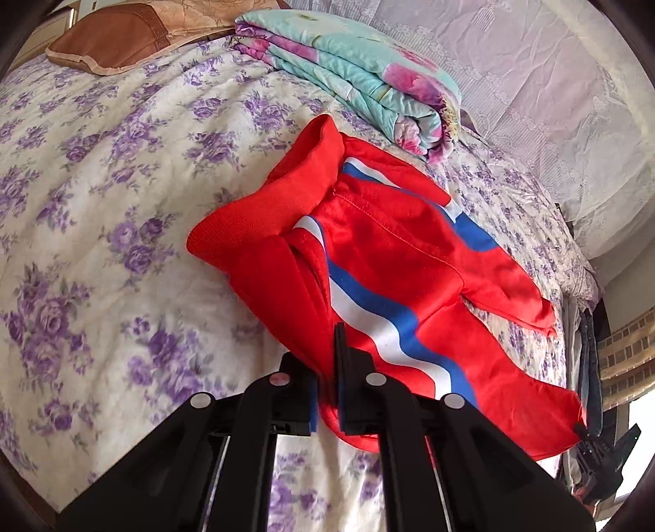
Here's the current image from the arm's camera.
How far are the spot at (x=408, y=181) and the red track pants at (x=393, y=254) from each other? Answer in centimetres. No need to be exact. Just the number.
11
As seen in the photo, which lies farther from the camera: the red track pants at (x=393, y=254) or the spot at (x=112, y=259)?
red track pants at (x=393, y=254)
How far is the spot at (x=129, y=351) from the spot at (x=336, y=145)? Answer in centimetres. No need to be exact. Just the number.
23
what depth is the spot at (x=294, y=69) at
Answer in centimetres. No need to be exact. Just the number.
31
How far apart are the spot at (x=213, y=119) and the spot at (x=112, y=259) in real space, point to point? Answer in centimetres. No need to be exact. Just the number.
16
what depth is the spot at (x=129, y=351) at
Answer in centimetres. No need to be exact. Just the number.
10
